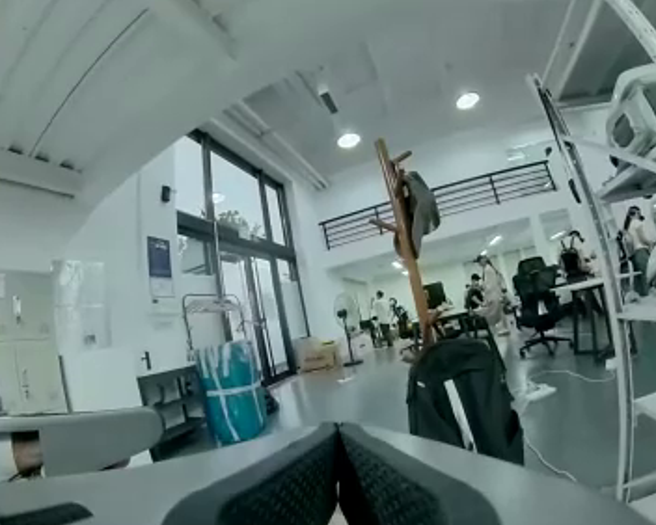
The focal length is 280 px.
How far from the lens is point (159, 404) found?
2.252 m

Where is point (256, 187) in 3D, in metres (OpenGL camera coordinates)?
(-1.476, 1.566, -5.704)

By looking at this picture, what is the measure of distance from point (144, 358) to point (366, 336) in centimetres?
462.4

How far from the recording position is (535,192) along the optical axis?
5109 millimetres

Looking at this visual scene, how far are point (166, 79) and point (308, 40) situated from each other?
89.5 centimetres

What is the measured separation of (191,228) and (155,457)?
2.784m

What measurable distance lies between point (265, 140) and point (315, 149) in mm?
1300

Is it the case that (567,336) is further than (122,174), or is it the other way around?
(567,336)

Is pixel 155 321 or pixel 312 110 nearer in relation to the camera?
pixel 155 321

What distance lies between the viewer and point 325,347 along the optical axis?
5.162 meters

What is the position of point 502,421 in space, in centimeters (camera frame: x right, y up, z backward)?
(39.7, -35.7, -51.9)

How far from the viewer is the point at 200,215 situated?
399.6cm

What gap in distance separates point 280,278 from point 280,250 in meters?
0.631

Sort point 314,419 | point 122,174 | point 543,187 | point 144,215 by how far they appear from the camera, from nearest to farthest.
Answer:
point 122,174 → point 314,419 → point 144,215 → point 543,187

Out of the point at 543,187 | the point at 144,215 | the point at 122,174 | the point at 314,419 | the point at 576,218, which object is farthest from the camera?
the point at 543,187

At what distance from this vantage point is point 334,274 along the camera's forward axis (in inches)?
266.16

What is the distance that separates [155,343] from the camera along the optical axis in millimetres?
2539

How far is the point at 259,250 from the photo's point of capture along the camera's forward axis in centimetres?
516.3

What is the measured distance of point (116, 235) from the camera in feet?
8.045

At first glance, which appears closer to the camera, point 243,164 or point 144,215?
point 144,215

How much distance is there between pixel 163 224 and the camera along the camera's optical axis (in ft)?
9.955

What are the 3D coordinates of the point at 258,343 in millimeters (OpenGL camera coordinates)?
(-1151, -1316, -4434)

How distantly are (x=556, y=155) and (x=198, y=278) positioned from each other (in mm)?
7088
